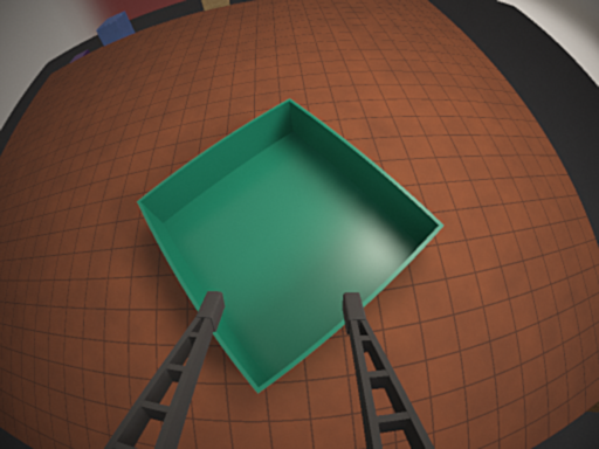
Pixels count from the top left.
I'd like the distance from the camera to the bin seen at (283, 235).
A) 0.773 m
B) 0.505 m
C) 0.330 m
C)
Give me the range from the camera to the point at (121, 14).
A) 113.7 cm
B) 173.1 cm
A)
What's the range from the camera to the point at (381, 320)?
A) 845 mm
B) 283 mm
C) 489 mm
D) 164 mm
B)
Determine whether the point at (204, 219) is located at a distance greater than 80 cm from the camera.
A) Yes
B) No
B)
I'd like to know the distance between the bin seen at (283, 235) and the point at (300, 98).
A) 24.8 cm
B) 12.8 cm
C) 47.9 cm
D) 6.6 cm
A)
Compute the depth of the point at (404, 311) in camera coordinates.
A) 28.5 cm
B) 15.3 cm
A)
